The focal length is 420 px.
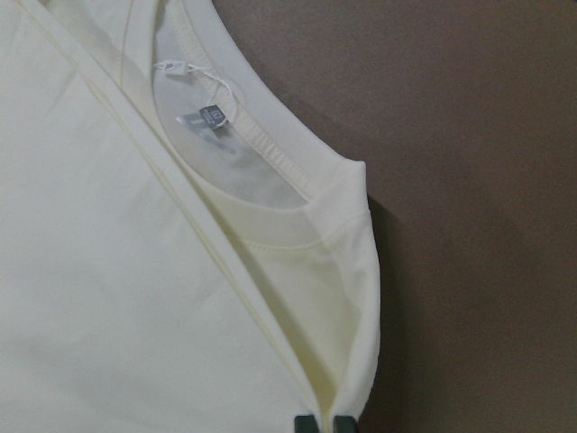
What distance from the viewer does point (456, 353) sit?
20.0 centimetres

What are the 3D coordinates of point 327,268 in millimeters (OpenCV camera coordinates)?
(20, 28, 217)

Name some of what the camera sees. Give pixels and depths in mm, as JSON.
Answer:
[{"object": "label", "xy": [206, 117], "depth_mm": 243}]

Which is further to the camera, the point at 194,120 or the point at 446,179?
the point at 194,120

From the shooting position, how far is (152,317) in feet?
0.817

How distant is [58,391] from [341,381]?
0.199 metres

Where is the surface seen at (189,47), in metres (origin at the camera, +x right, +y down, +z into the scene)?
(-0.058, -0.097, 0.241)

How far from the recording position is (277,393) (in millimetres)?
207

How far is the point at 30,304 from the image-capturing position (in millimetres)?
281

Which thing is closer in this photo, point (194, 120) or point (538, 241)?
point (538, 241)

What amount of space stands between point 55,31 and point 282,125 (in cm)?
16.8

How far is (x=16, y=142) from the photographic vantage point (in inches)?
10.62

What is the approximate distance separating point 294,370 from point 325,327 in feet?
0.083

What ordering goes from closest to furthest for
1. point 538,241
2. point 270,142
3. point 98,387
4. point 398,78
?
point 538,241 < point 398,78 < point 270,142 < point 98,387

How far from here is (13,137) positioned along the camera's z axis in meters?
0.270

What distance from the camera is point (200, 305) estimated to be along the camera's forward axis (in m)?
0.236

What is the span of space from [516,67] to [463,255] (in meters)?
0.095

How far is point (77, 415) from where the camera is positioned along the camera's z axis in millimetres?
263
